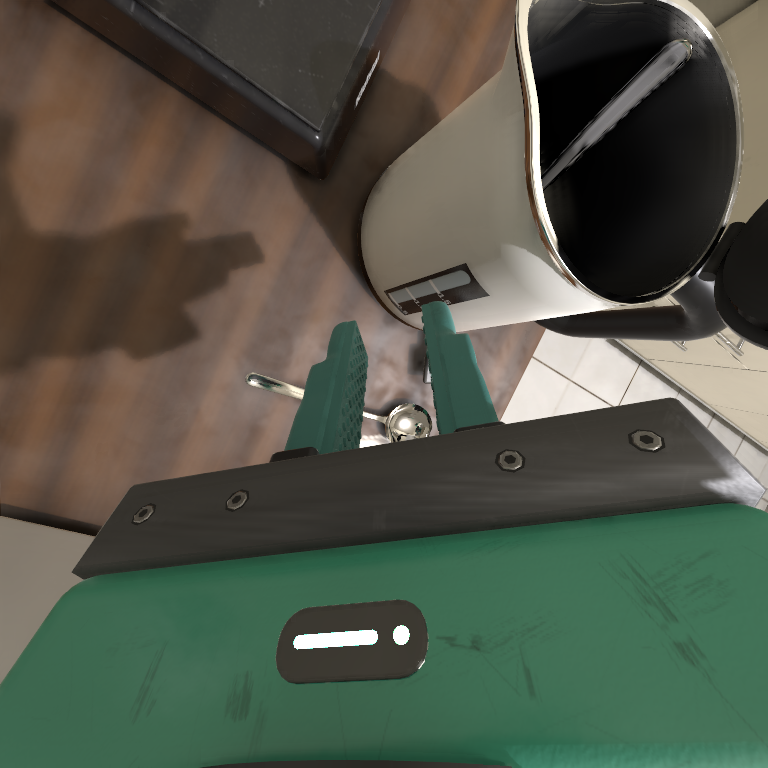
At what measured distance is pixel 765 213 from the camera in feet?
0.490

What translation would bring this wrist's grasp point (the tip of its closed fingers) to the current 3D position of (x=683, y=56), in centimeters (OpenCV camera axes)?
(12.7, -12.1, 0.2)

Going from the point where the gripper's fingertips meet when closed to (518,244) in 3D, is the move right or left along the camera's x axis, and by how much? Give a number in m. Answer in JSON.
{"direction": "right", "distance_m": 0.054}

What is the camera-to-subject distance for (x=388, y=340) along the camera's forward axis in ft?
1.087

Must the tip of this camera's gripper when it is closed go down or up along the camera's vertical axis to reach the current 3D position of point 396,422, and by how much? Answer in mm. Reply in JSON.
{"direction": "down", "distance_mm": 60}

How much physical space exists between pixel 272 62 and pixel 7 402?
11.50 inches

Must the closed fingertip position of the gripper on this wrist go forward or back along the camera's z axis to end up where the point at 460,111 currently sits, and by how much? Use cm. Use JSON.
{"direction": "forward", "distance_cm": 2.4}

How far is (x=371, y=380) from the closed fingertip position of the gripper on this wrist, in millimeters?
184

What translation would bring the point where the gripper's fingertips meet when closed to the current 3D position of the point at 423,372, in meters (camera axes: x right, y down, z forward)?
(0.035, 0.011, 0.197)

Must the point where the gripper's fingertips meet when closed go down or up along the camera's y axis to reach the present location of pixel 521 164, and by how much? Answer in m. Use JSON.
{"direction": "up", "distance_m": 0.063}

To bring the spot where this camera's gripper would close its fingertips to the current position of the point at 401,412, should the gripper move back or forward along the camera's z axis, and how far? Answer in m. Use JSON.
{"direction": "forward", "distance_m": 0.193}

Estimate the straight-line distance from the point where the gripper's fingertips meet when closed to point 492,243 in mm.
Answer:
64

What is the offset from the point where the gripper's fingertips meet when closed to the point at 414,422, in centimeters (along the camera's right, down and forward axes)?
(2.6, 6.1, 20.0)

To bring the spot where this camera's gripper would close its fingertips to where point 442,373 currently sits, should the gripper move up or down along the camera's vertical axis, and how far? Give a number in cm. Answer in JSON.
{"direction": "down", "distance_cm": 1.9}

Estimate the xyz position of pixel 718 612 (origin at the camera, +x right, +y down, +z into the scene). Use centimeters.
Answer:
(3.5, 2.4, 3.7)

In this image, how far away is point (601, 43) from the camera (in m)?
0.163

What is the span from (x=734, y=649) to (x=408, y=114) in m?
0.371

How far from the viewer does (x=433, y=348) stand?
0.115 meters

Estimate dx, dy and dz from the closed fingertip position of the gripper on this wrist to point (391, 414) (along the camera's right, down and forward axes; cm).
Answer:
(0.3, 5.2, 18.7)

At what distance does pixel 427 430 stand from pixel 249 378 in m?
0.173
